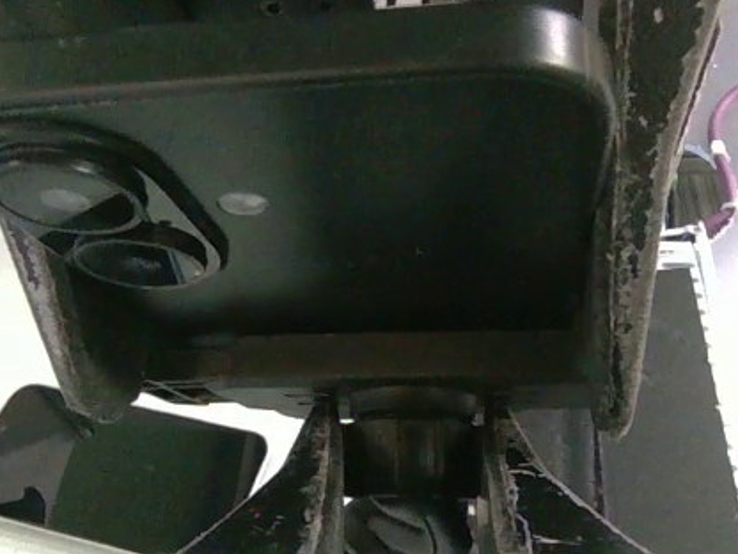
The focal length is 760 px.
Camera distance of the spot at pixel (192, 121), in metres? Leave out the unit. 0.077
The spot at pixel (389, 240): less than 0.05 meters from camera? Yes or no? no
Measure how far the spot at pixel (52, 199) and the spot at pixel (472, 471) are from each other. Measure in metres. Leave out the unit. 0.063
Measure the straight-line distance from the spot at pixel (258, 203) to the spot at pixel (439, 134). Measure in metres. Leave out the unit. 0.024
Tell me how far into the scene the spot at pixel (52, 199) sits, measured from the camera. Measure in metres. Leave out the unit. 0.085
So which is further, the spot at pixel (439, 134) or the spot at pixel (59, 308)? spot at pixel (59, 308)
